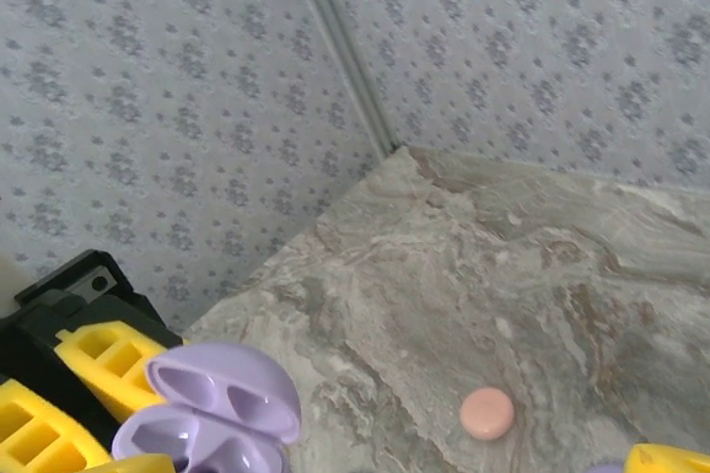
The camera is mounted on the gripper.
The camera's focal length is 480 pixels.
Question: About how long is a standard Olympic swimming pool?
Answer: An Olympic swimming pool is 50 metres long.

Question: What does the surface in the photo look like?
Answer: Grey-brown marble-patterned countertop

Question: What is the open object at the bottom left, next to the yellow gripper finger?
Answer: A light purple earbud case

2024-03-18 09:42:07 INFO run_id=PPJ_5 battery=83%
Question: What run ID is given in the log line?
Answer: The run ID is PPJ_5.

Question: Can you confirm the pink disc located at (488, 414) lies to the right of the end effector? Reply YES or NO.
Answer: YES

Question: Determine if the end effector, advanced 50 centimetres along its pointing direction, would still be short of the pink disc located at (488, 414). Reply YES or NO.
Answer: NO

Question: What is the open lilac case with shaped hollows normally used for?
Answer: Storing and charging wireless earbuds

